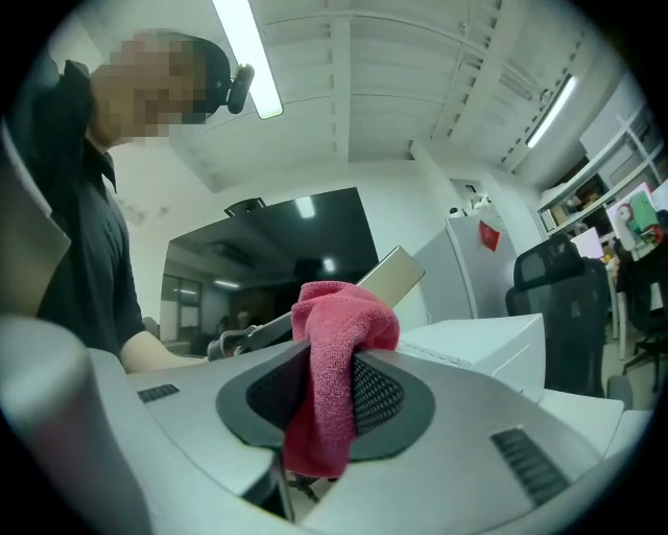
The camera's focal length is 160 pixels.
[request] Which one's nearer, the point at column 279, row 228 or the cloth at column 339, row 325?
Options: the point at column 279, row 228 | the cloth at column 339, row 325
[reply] the cloth at column 339, row 325
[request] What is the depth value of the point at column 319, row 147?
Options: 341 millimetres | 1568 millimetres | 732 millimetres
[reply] 1568 millimetres
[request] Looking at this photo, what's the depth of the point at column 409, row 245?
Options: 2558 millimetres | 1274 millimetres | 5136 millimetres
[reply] 1274 millimetres
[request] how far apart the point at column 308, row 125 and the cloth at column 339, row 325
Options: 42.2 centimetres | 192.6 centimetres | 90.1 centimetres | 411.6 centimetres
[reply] 192.6 centimetres
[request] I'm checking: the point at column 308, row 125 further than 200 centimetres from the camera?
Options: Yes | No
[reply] No
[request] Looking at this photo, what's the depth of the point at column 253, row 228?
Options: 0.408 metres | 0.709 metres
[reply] 0.709 metres
